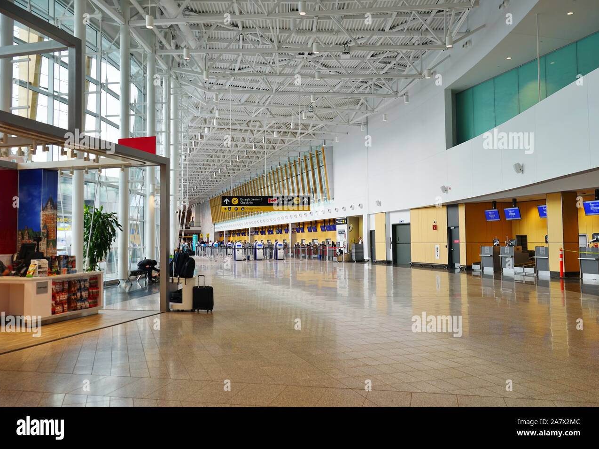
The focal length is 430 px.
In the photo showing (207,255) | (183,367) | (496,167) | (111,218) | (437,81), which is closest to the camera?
(183,367)

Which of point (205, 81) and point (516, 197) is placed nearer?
point (516, 197)

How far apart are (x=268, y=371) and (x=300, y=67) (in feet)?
50.7

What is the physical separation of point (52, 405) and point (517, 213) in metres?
17.2

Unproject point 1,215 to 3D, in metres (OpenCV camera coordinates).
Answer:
(-5.44, -0.16, 7.77)

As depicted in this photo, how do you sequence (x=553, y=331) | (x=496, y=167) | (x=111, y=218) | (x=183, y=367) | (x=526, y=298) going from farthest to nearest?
(x=496, y=167)
(x=111, y=218)
(x=526, y=298)
(x=553, y=331)
(x=183, y=367)

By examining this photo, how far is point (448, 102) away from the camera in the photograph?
59.4ft

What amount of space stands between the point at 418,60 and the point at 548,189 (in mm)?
8639

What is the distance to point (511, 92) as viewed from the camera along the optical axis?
15.6m

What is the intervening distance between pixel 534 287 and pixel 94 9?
15.1 meters

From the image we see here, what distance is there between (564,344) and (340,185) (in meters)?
25.2

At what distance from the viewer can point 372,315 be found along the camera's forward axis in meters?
7.59

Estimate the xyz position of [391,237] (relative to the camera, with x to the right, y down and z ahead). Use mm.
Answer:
(5163, 726, 23905)

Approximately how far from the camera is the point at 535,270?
1545cm

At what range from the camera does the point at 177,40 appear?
17.0 m

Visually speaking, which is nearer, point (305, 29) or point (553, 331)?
point (553, 331)

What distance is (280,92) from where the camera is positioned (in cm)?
1939

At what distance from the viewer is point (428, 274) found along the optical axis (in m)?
16.3

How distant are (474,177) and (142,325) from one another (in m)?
13.5

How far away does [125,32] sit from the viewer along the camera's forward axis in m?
12.4

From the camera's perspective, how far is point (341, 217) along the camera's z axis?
30.0 metres

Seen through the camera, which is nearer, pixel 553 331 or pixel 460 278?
pixel 553 331
